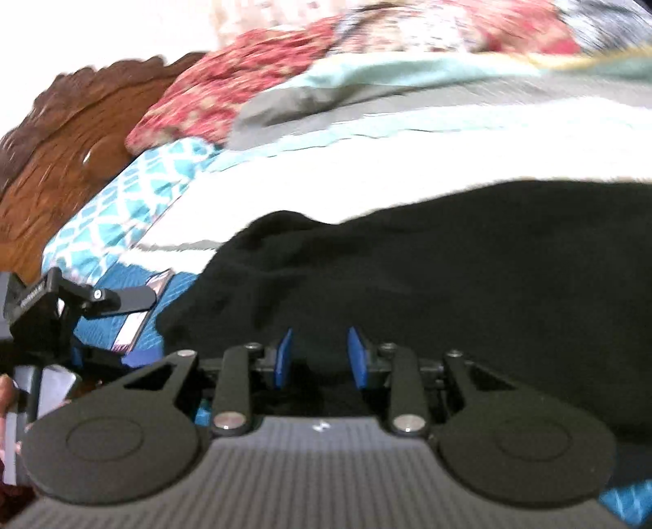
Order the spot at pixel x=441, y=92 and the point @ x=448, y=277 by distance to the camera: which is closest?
point @ x=448, y=277
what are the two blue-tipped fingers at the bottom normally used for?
gripping and picking things up
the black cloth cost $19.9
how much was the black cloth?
it cost $19.9.
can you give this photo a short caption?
a gripper reaches toward dark fabric lying on a layered pile of colorful cloth.
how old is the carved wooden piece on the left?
i can't tell its age from the photo.
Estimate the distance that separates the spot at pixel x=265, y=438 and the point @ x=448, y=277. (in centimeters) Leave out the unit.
16.1
